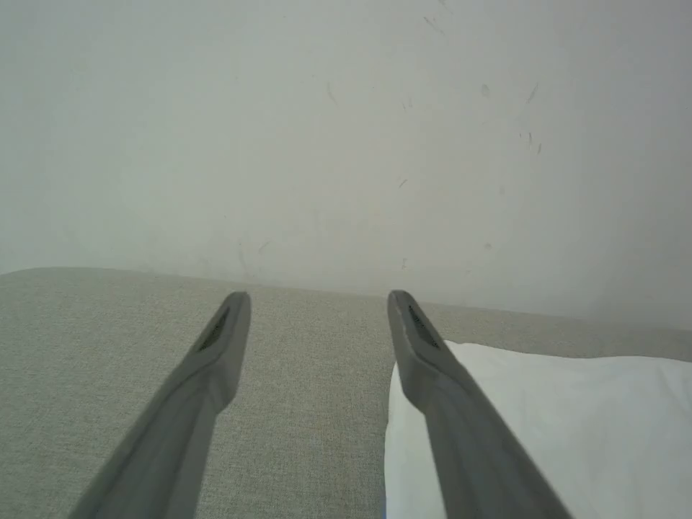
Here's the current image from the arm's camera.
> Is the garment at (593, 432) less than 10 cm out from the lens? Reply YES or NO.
NO.
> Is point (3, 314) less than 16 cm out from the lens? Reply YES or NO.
NO.
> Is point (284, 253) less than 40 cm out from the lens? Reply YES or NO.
NO.
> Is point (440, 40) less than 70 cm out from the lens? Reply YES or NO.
YES.
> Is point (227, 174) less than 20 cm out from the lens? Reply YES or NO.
NO.
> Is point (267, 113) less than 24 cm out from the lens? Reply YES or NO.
NO.
